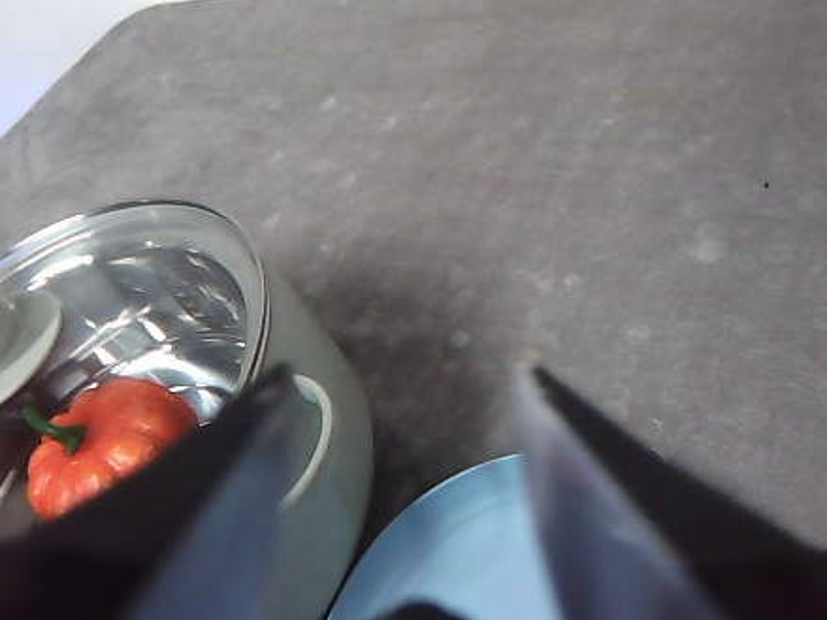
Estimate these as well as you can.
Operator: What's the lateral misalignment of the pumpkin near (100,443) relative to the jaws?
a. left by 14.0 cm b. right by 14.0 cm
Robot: a. left by 14.0 cm
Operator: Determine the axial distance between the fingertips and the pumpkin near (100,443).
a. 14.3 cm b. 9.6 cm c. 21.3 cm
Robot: c. 21.3 cm
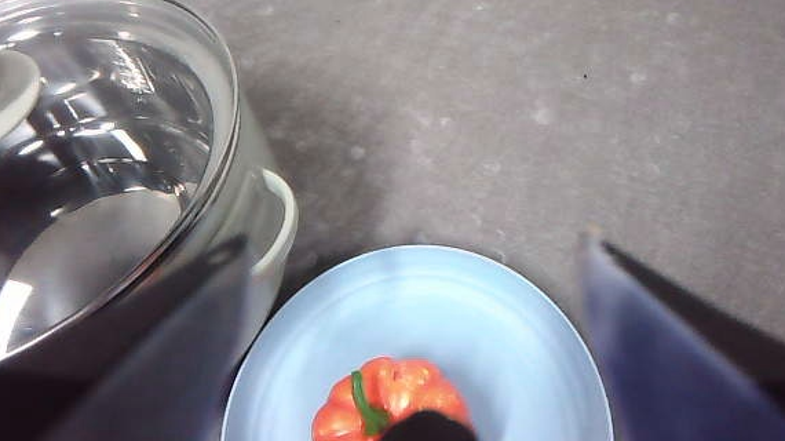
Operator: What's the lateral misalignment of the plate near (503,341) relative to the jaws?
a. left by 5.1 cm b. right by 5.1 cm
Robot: b. right by 5.1 cm
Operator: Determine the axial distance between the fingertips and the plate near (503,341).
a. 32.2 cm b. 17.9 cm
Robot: b. 17.9 cm
